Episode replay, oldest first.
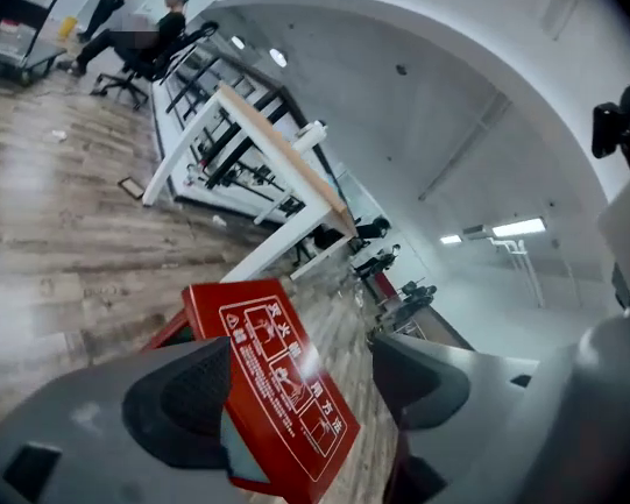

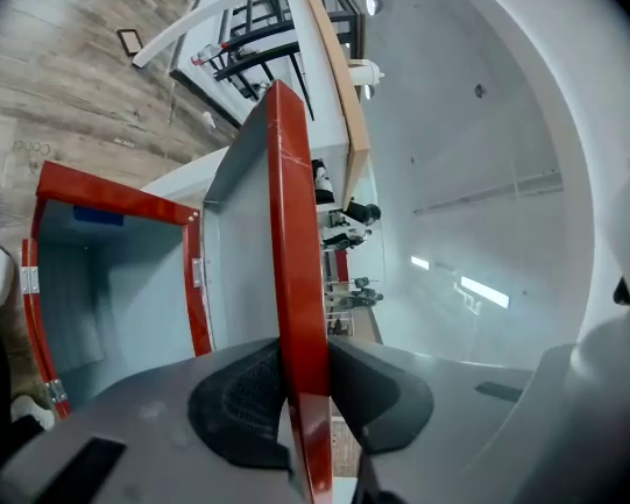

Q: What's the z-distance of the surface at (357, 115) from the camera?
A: It's about 243 millimeters away.
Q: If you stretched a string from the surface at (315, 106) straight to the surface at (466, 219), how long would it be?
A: About 4312 millimeters, straight-line.
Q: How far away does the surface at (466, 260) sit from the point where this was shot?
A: I'd estimate 3268 millimeters.
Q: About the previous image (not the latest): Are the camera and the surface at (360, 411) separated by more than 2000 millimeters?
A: no
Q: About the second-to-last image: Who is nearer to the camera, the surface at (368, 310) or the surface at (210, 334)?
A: The surface at (210, 334), I think.
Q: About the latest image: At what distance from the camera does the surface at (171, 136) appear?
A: Close to 602 millimeters.
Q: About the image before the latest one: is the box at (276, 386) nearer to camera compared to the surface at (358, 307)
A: yes
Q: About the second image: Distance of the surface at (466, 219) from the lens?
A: Approximately 3105 millimeters.
